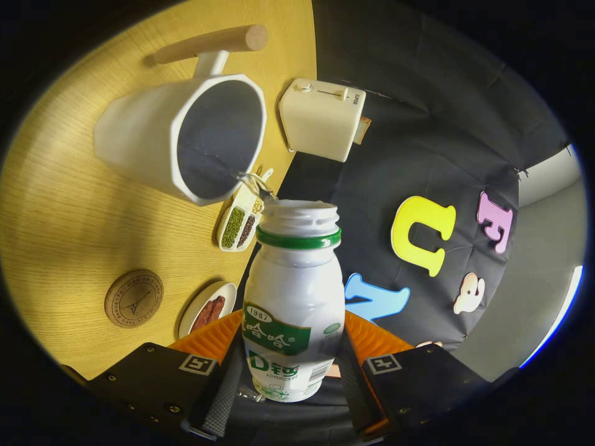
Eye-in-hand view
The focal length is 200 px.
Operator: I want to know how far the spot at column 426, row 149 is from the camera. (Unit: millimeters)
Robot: around 787 mm
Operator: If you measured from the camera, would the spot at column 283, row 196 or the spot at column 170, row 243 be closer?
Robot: the spot at column 170, row 243
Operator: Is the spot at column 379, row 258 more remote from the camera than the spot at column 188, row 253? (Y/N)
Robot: Y
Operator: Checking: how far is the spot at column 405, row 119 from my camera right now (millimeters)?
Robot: around 805 mm
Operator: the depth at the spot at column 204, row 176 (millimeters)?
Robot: around 110 mm
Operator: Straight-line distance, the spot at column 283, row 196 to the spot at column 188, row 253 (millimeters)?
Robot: around 520 mm
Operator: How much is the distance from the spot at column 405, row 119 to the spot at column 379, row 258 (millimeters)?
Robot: around 809 mm
